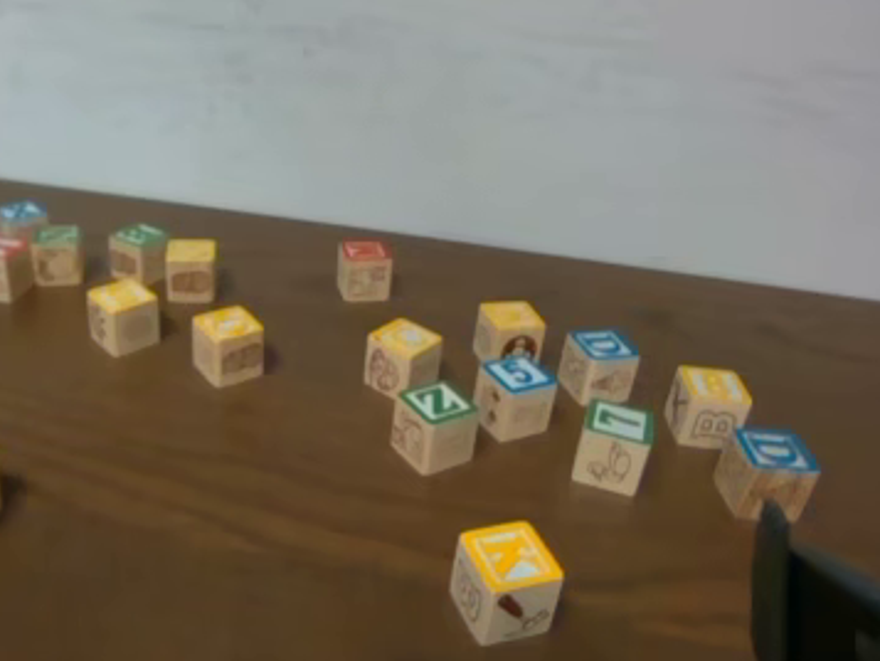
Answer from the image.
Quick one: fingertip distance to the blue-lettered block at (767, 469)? 32.3 cm
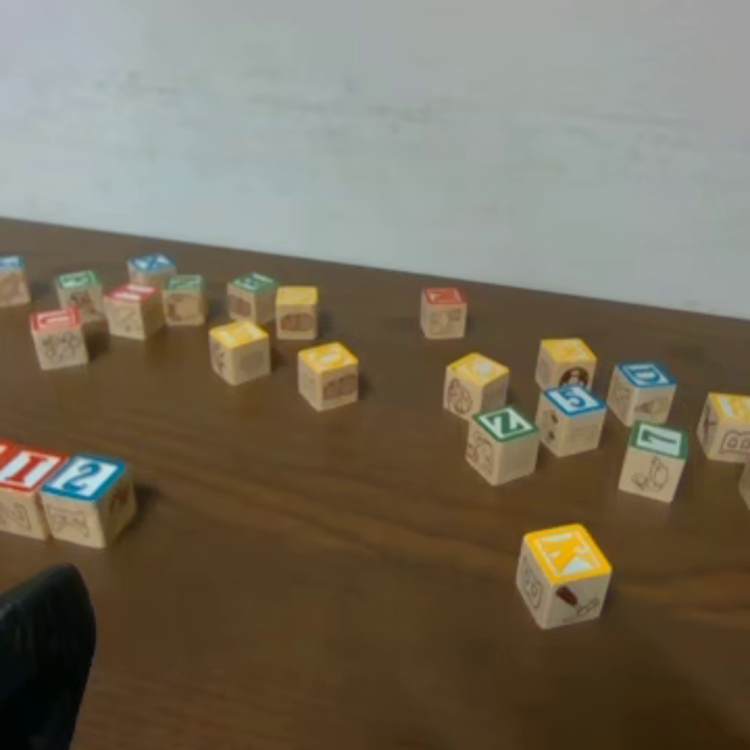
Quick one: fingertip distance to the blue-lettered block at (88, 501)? 26.2 cm
